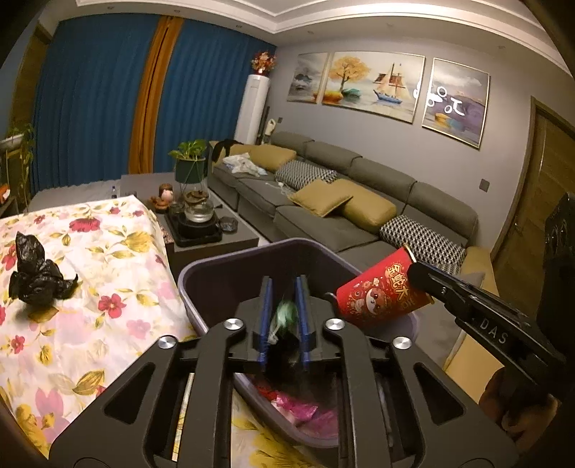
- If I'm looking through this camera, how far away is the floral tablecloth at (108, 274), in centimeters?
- 22.6 centimeters from the camera.
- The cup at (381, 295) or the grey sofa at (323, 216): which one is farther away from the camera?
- The grey sofa lies farther out.
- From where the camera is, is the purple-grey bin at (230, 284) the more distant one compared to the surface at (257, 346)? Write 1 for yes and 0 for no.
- 1
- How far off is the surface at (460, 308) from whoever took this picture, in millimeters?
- 83 millimeters or so.
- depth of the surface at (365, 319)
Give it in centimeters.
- Close to 18.0 centimeters.
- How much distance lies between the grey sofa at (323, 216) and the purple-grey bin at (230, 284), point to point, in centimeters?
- Just about 138.4 centimeters.
